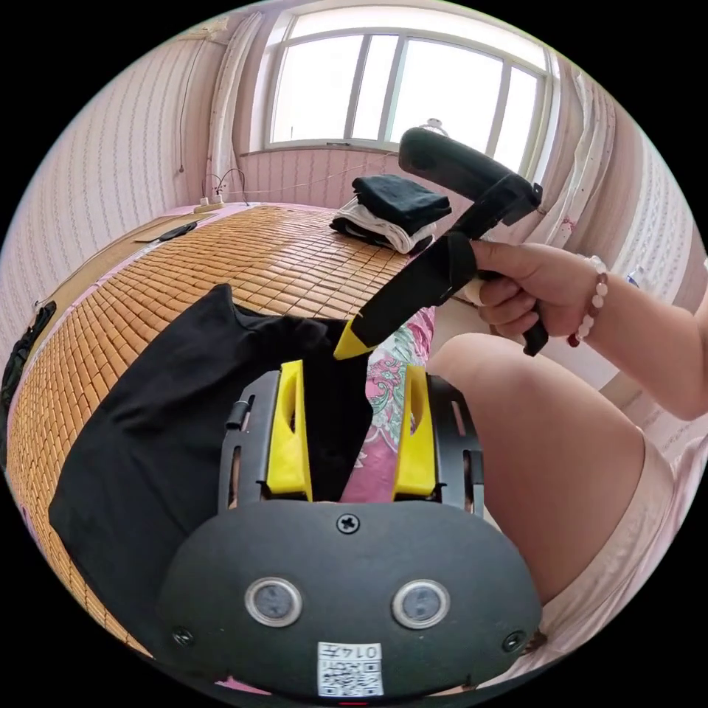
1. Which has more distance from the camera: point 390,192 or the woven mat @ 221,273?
point 390,192
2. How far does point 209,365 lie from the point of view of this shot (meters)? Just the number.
0.197
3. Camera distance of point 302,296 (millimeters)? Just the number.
335
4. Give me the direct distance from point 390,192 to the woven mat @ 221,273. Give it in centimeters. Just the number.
50.8
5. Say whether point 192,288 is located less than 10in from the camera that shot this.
Nope.
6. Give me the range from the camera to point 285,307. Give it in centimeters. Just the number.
31.0
